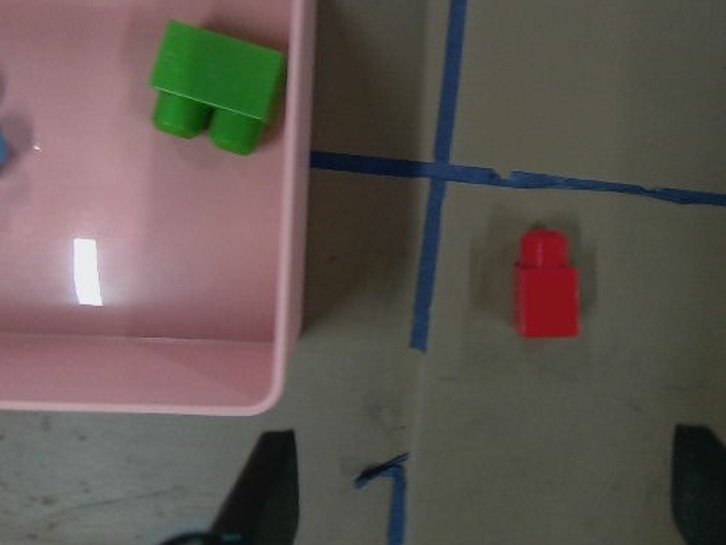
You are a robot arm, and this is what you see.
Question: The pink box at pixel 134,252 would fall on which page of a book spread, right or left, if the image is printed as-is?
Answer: left

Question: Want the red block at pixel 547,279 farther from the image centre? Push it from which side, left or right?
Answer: left

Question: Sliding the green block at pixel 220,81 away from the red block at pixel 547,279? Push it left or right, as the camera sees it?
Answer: left

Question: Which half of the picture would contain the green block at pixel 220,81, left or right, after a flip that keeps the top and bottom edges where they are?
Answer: right

